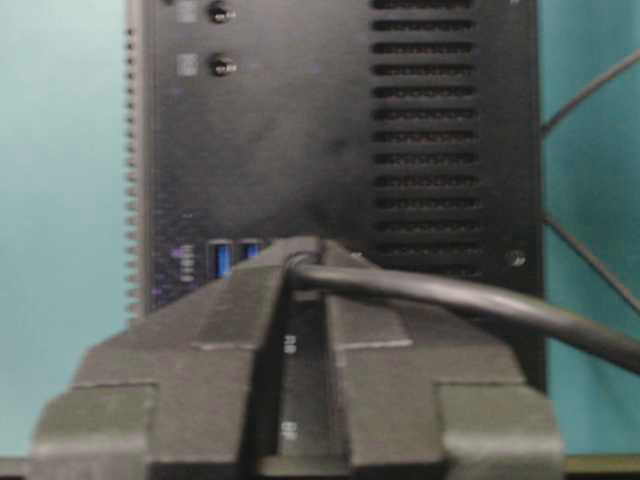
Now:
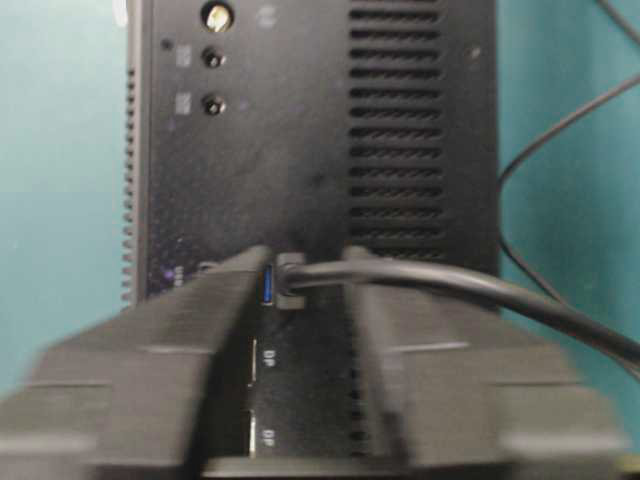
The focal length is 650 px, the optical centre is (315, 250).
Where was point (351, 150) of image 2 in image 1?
[374, 112]
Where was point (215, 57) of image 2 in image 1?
[221, 12]
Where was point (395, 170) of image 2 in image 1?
[425, 134]
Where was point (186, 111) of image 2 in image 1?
[191, 73]
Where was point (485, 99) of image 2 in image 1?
[525, 52]
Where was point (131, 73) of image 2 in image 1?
[130, 32]
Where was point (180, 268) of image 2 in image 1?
[188, 246]
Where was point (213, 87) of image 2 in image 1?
[220, 45]
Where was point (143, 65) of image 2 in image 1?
[143, 23]
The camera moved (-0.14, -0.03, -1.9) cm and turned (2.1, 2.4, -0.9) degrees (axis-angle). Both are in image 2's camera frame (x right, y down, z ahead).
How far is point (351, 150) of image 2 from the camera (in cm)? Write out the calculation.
Same point in image 1: (374, 112)
Lens distortion: small
Corrected for the turn = (374, 112) rotated by (-2.1, -2.4, 0.9) degrees = (348, 138)
Shift in y = 138 − 150 = -12 px
Pixels from centre = 138 − 250 = -112 px
Depth = (focal length × move down − pixels from centre × move ahead) / shift = (650 × (-0.03) − (-112) × (-1.9)) / (-12) = (-19.5 − 212.8) / (-12) = -232.3 / (-12) = 19.4 cm
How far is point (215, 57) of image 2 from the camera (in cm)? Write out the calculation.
Same point in image 1: (221, 12)
Lens distortion: small
Corrected for the turn = (221, 12) rotated by (-2.1, -2.4, 0.9) degrees = (198, 36)
Shift in y = 36 − 57 = -21 px
Pixels from centre = 36 − 250 = -214 px
Depth = (focal length × move down − pixels from centre × move ahead) / shift = (650 × (-0.03) − (-214) × (-1.9)) / (-21) = (-19.5 − 406.6) / (-21) = -426.1 / (-21) = 20.3 cm
